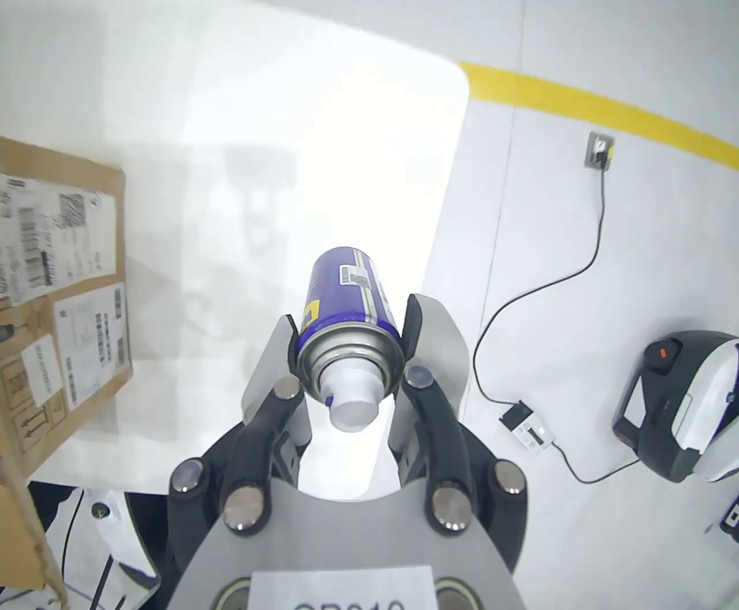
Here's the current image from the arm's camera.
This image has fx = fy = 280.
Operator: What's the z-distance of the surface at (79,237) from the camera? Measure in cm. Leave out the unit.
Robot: 21.6
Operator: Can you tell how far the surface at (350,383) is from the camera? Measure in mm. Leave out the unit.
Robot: 95
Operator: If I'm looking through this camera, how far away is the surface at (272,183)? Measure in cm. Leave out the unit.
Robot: 28.7
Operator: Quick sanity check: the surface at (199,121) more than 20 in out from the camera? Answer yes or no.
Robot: No
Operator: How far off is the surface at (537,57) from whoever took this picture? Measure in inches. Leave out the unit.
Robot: 32.5
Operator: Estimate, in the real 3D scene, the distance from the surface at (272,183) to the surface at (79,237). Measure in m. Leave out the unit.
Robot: 0.171
